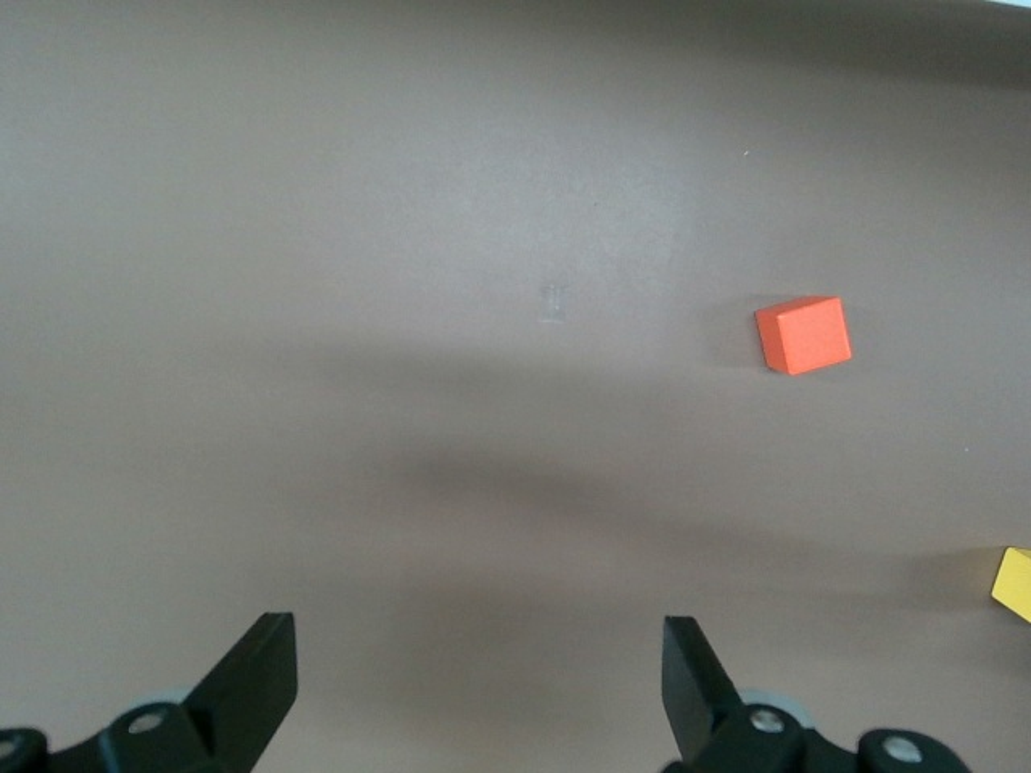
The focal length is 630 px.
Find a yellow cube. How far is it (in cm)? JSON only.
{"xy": [1004, 595], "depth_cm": 55.3}
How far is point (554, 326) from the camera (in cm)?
52.5
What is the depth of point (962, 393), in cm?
52.9
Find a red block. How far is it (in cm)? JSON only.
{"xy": [803, 330], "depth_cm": 47.3}
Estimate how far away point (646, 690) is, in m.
0.58
